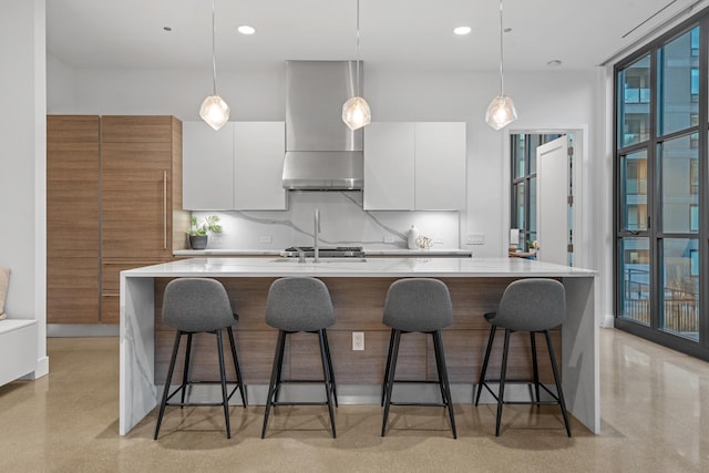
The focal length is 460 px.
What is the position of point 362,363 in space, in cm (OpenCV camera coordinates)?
(5, 82, 298)

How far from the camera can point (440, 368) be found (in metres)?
2.70

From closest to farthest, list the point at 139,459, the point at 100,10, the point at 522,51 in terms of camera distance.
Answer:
the point at 139,459, the point at 100,10, the point at 522,51

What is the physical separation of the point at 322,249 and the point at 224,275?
2.46m

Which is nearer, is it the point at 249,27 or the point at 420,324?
the point at 420,324

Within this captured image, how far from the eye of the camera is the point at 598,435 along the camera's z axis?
2.57 meters

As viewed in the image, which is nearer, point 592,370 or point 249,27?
point 592,370

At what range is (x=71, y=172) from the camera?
4750 millimetres

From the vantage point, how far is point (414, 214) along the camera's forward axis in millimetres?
5488

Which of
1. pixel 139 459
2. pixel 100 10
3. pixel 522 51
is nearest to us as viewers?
pixel 139 459

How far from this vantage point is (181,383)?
2.99 metres

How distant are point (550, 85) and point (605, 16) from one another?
1.40 metres

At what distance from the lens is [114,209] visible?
188 inches

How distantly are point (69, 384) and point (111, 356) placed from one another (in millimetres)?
777

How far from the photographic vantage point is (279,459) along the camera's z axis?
90.9 inches

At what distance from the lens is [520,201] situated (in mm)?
7727

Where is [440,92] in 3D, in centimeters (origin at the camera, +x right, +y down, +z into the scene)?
(102, -171, 548)

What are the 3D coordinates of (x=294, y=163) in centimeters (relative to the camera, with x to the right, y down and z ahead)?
(-65, -79, 501)

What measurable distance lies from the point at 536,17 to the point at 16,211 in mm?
4599

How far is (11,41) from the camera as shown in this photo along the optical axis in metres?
3.53

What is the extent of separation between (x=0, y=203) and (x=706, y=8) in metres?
5.95

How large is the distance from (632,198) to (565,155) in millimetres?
883
